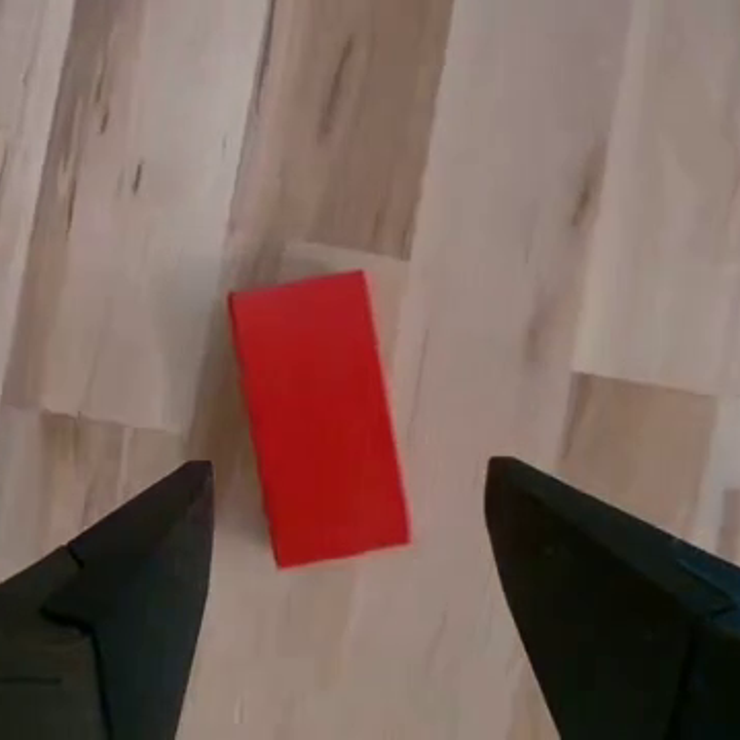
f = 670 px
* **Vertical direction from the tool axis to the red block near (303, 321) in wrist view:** up
